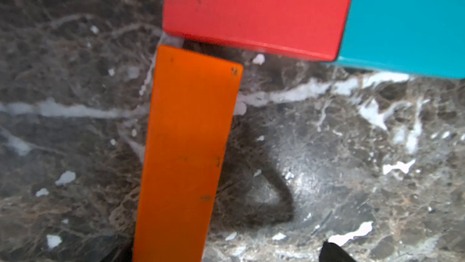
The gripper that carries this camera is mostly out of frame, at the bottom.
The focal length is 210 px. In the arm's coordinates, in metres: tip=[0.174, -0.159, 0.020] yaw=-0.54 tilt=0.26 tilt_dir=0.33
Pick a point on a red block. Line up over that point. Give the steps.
Red block: at (272, 5)
Spot straight below the gripper: (220, 236)
Offset right in the image ~ 0.015 m
Offset up in the image ~ 0.094 m
Image right, in the arm's axes = (cos(yaw), sin(yaw)) = (cos(-0.54), sin(-0.54)) = (0.858, -0.514)
Image up, in the arm's axes = (-sin(yaw), cos(yaw)) = (0.514, 0.858)
Move = offset right * image right + offset up * image up = 0.015 * (0.858, -0.514) + 0.094 * (0.514, 0.858) = (0.061, 0.073) m
New position = tip + move = (0.174, -0.159) + (0.061, 0.073) = (0.235, -0.086) m
Length of the move = sqrt(0.061**2 + 0.073**2) = 0.095 m
Lined up before the move (within 0.02 m)? 0.095 >= 0.02, so no
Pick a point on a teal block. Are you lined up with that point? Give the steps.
Teal block: at (418, 22)
Spot straight below the gripper: (220, 236)
Offset right in the image ~ 0.070 m
Offset up in the image ~ 0.091 m
Image right, in the arm's axes = (cos(yaw), sin(yaw)) = (cos(-0.54), sin(-0.54)) = (0.858, -0.514)
Image up, in the arm's axes = (-sin(yaw), cos(yaw)) = (0.514, 0.858)
Move = offset right * image right + offset up * image up = 0.070 * (0.858, -0.514) + 0.091 * (0.514, 0.858) = (0.107, 0.042) m
New position = tip + move = (0.174, -0.159) + (0.107, 0.042) = (0.281, -0.117) m
Length of the move = sqrt(0.107**2 + 0.042**2) = 0.115 m
Lined up (within 0.02 m)? 0.115 >= 0.02, so no
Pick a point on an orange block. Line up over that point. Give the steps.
Orange block: at (196, 82)
Spot straight below the gripper: (220, 236)
Offset right in the image ~ -0.010 m
Offset up in the image ~ 0.072 m
Image right, in the arm's axes = (cos(yaw), sin(yaw)) = (cos(-0.54), sin(-0.54)) = (0.858, -0.514)
Image up, in the arm's axes = (-sin(yaw), cos(yaw)) = (0.514, 0.858)
Move = offset right * image right + offset up * image up = -0.010 * (0.858, -0.514) + 0.072 * (0.514, 0.858) = (0.028, 0.067) m
New position = tip + move = (0.174, -0.159) + (0.028, 0.067) = (0.202, -0.092) m
Length of the move = sqrt(0.028**2 + 0.067**2) = 0.073 m
Lined up before the move (within 0.02 m)? 0.073 >= 0.02, so no
